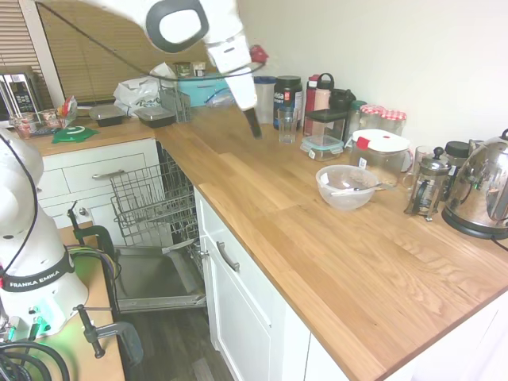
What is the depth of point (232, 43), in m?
0.59
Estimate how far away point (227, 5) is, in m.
0.56
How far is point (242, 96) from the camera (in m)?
0.60
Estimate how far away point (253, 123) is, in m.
0.69
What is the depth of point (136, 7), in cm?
60.3
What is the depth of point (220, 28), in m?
0.57
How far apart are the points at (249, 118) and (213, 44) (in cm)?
16.7
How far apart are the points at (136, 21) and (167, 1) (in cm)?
13.6
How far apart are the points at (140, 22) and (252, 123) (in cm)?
29.9
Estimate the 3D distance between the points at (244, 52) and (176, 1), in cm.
14.0
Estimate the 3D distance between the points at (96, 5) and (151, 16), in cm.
14.0
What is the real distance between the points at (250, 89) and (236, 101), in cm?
3.5
